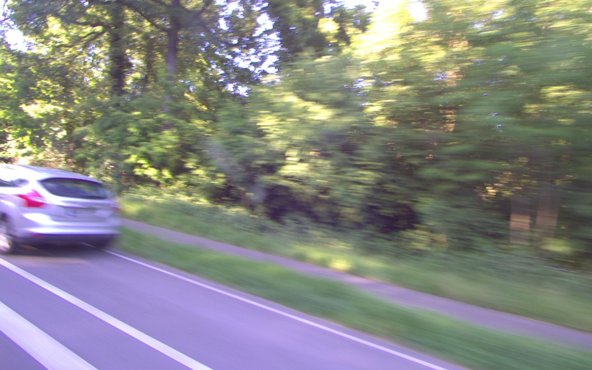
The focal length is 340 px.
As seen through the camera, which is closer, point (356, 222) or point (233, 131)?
point (356, 222)

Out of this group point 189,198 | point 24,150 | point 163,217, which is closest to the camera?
point 163,217

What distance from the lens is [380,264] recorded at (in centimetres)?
905

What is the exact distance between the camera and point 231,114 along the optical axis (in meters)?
13.6

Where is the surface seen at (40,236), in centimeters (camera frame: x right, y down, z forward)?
(-401, 78, 528)

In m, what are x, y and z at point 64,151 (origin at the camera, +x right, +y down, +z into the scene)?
(-14.97, -2.05, 21.89)

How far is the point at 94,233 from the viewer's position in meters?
5.97

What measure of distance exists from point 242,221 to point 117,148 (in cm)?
825

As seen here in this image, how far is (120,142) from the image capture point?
1611 centimetres

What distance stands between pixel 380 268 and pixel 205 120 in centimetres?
1176

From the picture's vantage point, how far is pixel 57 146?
863 inches

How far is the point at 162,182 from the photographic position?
16628 millimetres

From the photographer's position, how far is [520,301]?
6790 millimetres

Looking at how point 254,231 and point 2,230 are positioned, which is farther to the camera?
point 254,231

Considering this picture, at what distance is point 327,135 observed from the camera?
10611mm

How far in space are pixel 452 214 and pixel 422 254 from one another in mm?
1702

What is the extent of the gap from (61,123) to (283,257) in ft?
80.6

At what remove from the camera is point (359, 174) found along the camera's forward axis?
985 cm

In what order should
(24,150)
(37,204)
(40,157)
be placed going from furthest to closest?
(24,150)
(40,157)
(37,204)

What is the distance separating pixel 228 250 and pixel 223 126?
279 inches

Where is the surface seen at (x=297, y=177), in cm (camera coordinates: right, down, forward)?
(4, -26, 1175)

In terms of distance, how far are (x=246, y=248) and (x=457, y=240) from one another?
21.0 feet
